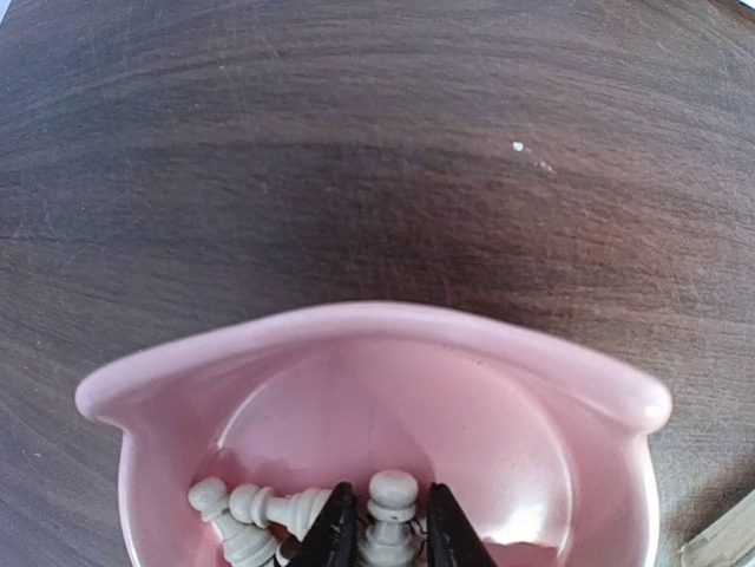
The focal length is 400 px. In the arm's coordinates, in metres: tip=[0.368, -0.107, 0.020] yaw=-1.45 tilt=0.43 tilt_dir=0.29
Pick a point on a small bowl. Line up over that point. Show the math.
Small bowl: pixel (315, 396)
Going straight down, the gripper lands at: (392, 501)
Offset right in the image: about -0.020 m
Offset up in the image: about 0.027 m
Image right, in the arm's axes = (cos(yaw), sin(yaw)) = (cos(-1.45), sin(-1.45)) = (0.121, -0.993)
Image up, in the arm's axes = (-sin(yaw), cos(yaw)) = (0.993, 0.121)
Move = offset right * image right + offset up * image up = -0.020 * (0.121, -0.993) + 0.027 * (0.993, 0.121) = (0.024, 0.023) m
Goal = tip + move = (0.368, -0.107) + (0.024, 0.023) = (0.392, -0.084) m
Length of the move = sqrt(0.024^2 + 0.023^2) = 0.033 m
Lined up before moving (within 0.02 m)? 0.033 >= 0.02, so no
